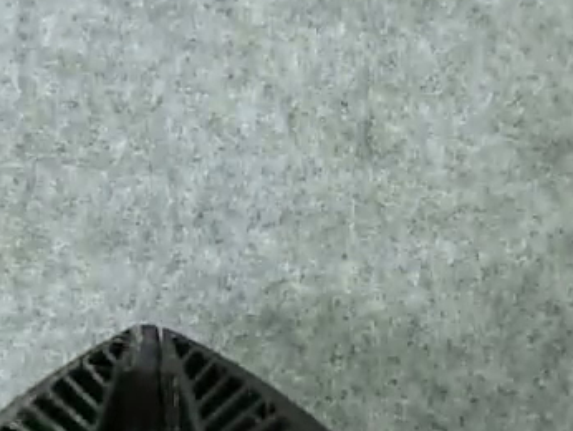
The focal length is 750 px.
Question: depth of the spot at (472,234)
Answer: roughly 6.1 inches

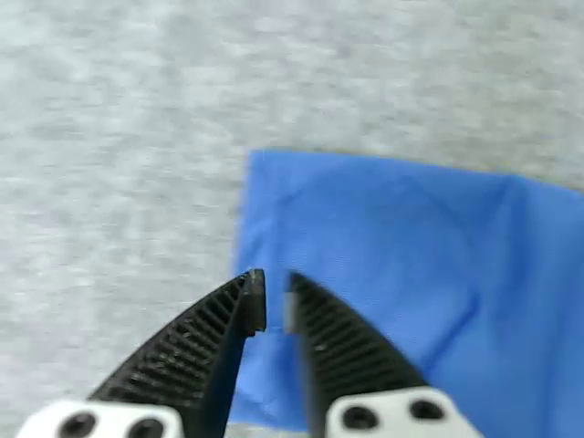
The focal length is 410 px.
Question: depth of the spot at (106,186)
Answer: roughly 8.3 inches

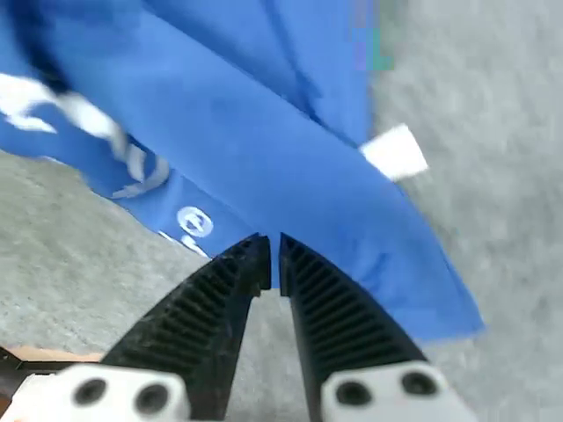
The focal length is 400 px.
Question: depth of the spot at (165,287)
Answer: roughly 8.3 inches

